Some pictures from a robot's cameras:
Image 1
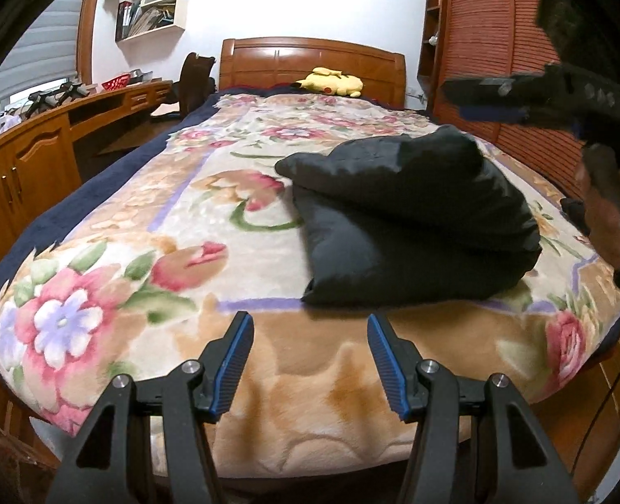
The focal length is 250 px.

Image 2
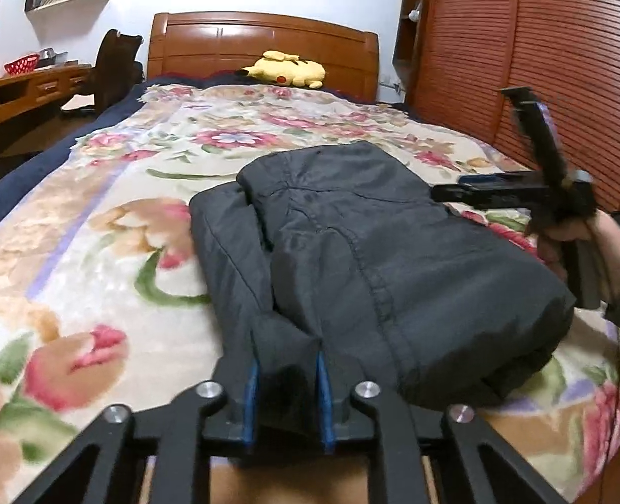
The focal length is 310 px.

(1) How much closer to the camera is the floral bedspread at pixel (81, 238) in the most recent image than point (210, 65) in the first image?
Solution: 0.879 m
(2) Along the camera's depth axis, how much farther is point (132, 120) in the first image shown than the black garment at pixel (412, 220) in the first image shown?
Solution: approx. 0.943 m
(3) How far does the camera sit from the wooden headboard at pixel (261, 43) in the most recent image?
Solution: approx. 1.535 m
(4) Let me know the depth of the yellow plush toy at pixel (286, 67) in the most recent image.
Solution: approx. 1.474 m
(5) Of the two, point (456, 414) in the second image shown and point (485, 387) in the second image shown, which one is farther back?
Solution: point (485, 387) in the second image shown
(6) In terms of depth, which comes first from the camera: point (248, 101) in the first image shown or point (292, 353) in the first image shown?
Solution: point (292, 353) in the first image shown
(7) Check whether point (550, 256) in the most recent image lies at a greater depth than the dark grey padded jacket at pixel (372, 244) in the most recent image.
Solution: yes
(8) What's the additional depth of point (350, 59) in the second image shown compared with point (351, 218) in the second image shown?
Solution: approx. 1.503 m
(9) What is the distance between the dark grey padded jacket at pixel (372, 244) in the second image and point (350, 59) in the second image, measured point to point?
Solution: approx. 1.985 m
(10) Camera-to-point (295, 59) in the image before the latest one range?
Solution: approx. 1.486 m
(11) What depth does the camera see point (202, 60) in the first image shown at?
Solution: approx. 0.989 m
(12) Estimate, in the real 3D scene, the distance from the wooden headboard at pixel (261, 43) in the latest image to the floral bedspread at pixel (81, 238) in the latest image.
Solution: approx. 1.770 m
